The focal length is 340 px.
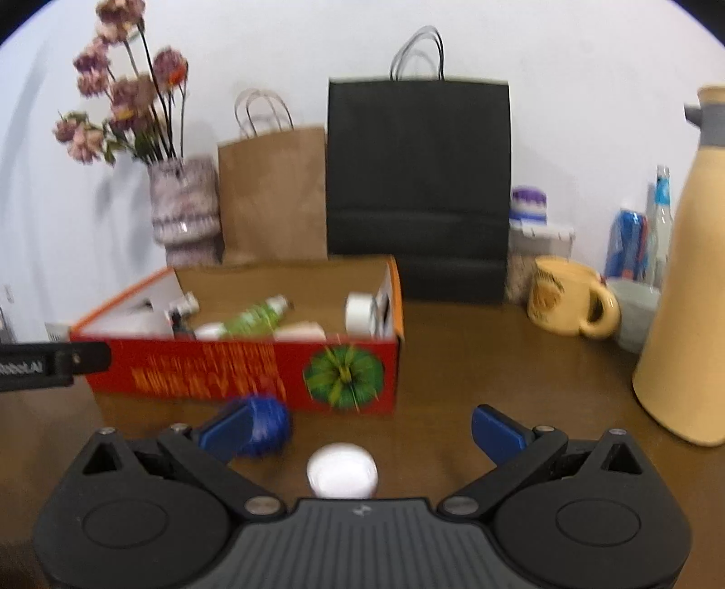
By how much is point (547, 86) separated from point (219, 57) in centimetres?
61.1

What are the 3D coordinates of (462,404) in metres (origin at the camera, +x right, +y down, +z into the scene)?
(0.083, 0.066, 0.273)

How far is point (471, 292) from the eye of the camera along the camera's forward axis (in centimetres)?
46.7

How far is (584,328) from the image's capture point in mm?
367

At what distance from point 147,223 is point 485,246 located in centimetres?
70.6

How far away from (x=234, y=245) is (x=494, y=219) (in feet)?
1.432

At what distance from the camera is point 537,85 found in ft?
1.342

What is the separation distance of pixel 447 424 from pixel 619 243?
50.4 cm

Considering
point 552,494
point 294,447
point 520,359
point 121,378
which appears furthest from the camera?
point 520,359

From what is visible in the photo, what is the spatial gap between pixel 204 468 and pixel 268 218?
51.4cm

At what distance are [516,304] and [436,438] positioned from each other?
1.054 ft

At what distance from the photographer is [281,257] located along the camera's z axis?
534 mm

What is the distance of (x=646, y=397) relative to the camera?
0.231m

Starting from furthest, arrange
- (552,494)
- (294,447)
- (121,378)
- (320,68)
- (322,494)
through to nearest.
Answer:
(320,68) → (121,378) → (294,447) → (322,494) → (552,494)

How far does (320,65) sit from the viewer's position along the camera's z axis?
0.452 m

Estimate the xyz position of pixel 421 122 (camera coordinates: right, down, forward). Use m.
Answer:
(0.077, -0.276, 0.389)

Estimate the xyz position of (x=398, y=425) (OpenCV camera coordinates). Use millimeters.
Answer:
(26, 76, 253)

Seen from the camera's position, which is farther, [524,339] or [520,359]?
[524,339]

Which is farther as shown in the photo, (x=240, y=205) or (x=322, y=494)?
(x=240, y=205)

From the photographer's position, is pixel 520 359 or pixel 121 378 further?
pixel 520 359

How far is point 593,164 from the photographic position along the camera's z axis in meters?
0.449

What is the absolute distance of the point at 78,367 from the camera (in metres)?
0.123

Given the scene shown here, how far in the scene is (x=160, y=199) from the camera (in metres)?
0.469
